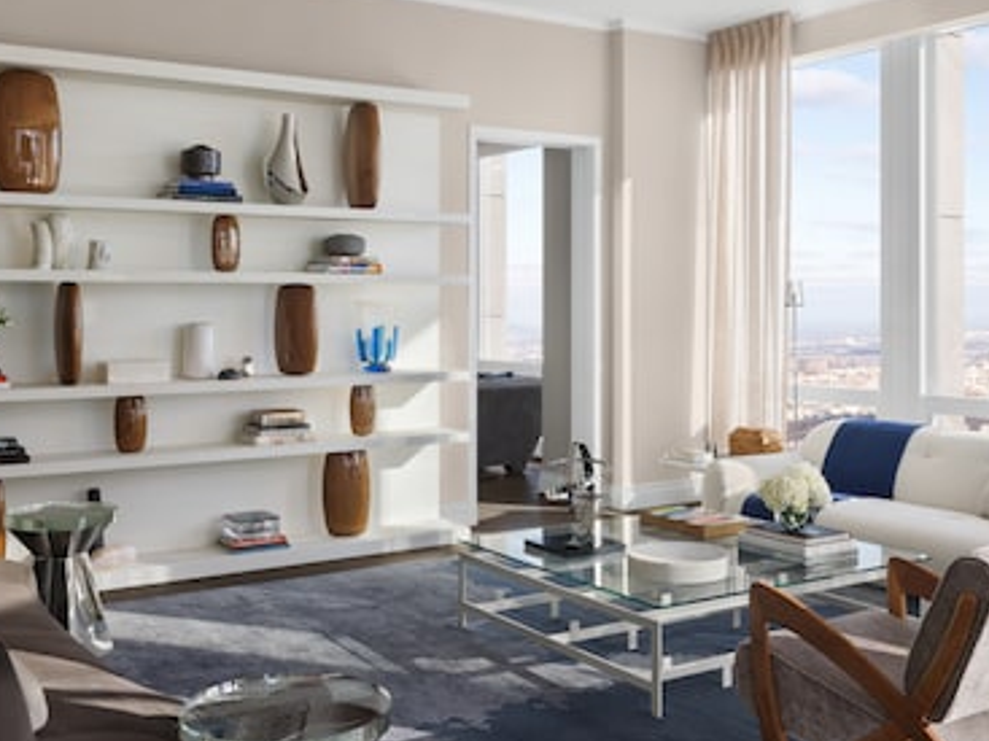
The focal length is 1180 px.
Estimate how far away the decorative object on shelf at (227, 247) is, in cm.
573.0
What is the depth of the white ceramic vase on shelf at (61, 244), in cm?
529.3
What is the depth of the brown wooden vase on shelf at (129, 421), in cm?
545.3
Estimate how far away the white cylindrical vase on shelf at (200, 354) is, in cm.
567.6
